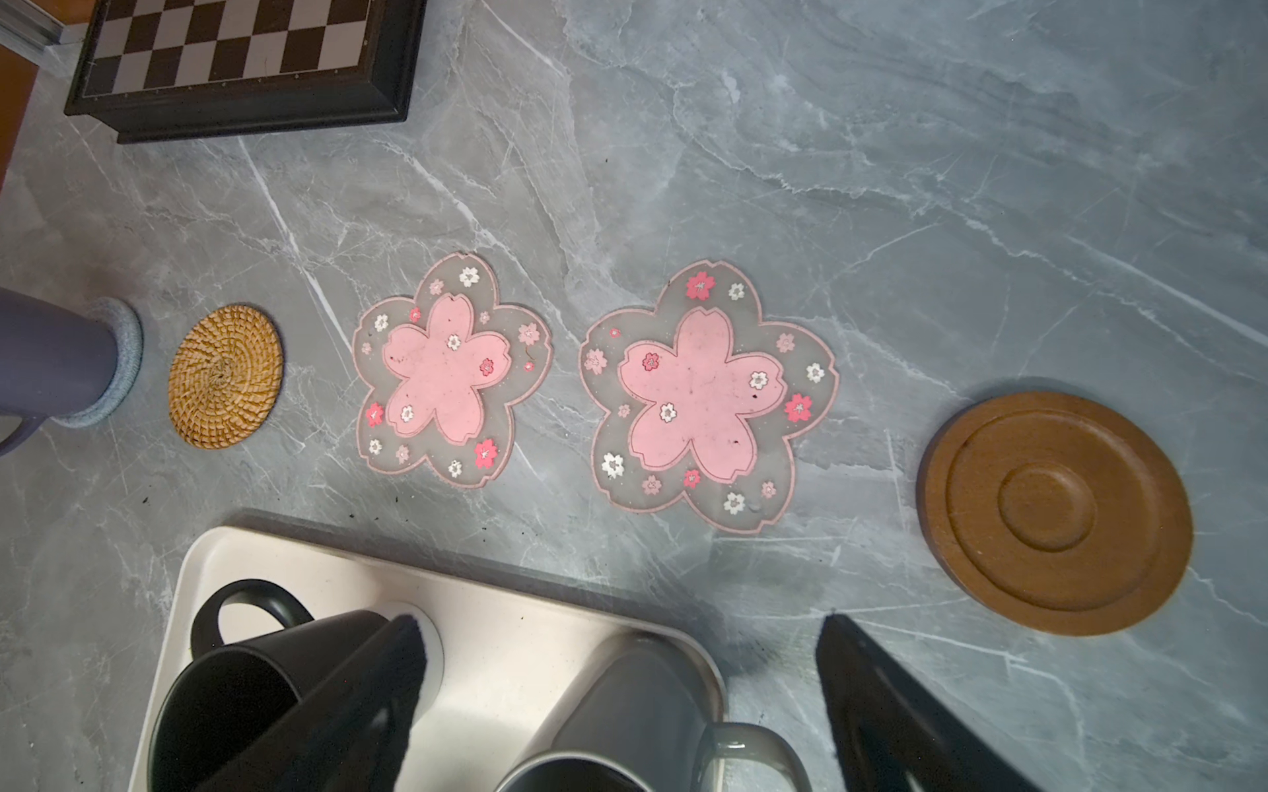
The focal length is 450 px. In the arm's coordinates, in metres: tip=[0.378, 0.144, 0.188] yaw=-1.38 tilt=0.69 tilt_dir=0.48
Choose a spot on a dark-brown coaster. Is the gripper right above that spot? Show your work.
Dark-brown coaster: at (1057, 510)
Going straight down, the gripper lands at: (682, 532)
Gap right in the image ≈ 0.185 m
Gap up in the image ≈ 0.015 m
Image right, in the arm's axes = (cos(yaw), sin(yaw)) = (cos(-1.38), sin(-1.38)) = (0.190, -0.982)
Image up, in the arm's axes = (-sin(yaw), cos(yaw)) = (0.982, 0.190)
Move = gap right × image right + gap up × image up = 0.185 × (0.190, -0.982) + 0.015 × (0.982, 0.190) = (0.050, -0.179) m
Goal = tip + move = (0.378, 0.144) + (0.050, -0.179) = (0.428, -0.035) m
Distance to move = √(0.050² + (-0.179)²) = 0.186 m
Lined up (within 0.02 m)? 0.186 ≥ 0.02, so no
